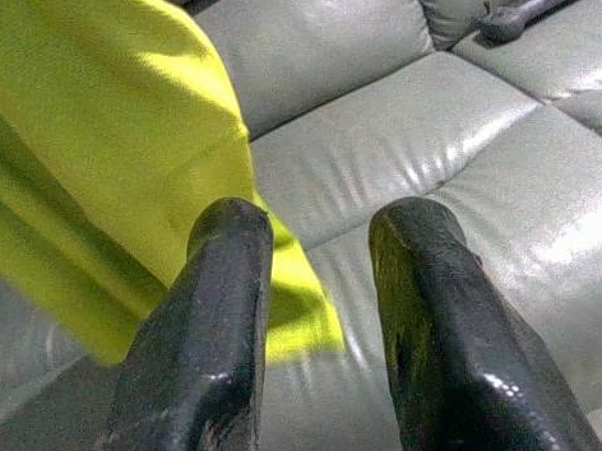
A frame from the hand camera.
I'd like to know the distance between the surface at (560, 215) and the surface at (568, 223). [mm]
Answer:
11 mm
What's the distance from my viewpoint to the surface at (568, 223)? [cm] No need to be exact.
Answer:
47 cm
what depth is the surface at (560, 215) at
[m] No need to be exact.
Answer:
0.48 m
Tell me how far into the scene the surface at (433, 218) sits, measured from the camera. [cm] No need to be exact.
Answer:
9 cm
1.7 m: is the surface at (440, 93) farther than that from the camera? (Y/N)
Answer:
N
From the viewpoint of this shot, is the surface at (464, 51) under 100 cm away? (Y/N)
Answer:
Y
